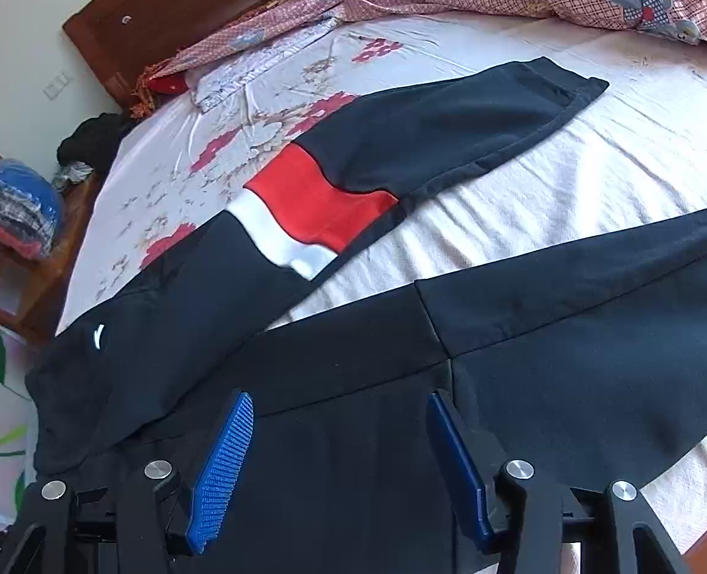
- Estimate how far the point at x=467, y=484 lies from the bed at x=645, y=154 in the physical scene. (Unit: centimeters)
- 34.9 cm
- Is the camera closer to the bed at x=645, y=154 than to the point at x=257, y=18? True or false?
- true
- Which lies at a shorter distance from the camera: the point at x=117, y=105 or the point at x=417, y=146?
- the point at x=417, y=146
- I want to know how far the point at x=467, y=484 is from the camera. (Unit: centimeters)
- 7.4 cm
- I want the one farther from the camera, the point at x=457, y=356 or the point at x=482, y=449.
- the point at x=457, y=356
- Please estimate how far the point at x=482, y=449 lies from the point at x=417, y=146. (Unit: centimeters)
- 30.8 cm
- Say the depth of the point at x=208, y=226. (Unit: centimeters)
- 41.2 cm
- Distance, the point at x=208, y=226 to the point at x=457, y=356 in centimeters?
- 32.0 cm
